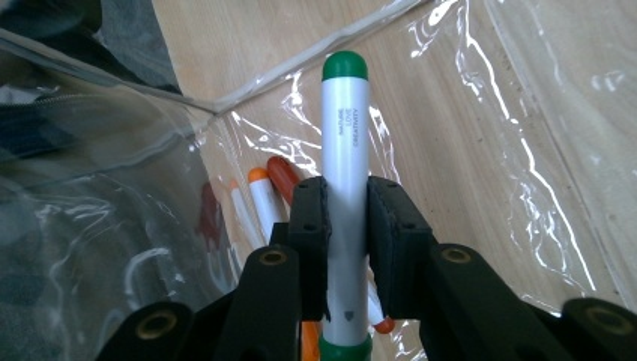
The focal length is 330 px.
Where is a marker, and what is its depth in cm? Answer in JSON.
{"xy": [263, 197], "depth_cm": 21.9}
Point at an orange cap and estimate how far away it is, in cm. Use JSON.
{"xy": [257, 175], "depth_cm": 22.1}
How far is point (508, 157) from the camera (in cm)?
19.8
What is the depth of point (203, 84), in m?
0.246
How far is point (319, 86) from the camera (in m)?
0.225
